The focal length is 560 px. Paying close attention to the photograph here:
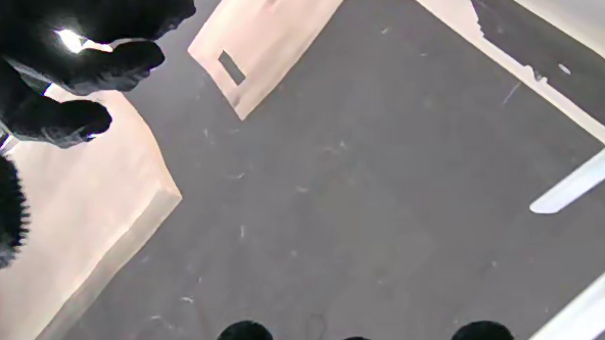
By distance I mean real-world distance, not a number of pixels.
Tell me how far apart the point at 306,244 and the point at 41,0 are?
1.639ft

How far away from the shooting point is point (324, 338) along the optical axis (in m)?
0.644

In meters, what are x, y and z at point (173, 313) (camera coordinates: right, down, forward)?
(-0.193, 0.214, 0.803)

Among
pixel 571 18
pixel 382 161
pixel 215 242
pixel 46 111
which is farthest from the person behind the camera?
pixel 215 242

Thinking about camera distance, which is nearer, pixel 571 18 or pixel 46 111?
pixel 46 111

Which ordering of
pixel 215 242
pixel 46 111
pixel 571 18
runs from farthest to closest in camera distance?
pixel 215 242, pixel 571 18, pixel 46 111

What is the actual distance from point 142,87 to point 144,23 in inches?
33.39

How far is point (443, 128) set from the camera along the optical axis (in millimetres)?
661

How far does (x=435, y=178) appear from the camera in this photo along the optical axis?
0.641 m

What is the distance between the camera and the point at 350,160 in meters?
0.722

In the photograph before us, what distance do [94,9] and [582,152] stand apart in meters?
0.471

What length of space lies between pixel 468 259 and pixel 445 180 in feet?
0.320

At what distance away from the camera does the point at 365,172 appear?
2.303 feet

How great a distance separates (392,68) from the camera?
737 millimetres

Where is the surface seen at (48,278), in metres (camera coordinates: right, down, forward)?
(-0.494, 0.209, 1.035)

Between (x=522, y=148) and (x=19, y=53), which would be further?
(x=522, y=148)

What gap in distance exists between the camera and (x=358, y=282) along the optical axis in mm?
648

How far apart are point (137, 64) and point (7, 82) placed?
61 millimetres

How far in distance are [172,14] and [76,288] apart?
32.76 inches

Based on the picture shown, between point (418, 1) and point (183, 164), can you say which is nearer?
point (418, 1)

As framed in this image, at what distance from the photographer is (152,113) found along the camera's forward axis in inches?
40.19

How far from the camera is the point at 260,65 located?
894 mm

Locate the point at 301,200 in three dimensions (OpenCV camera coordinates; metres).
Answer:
(-0.002, 0.041, 0.742)
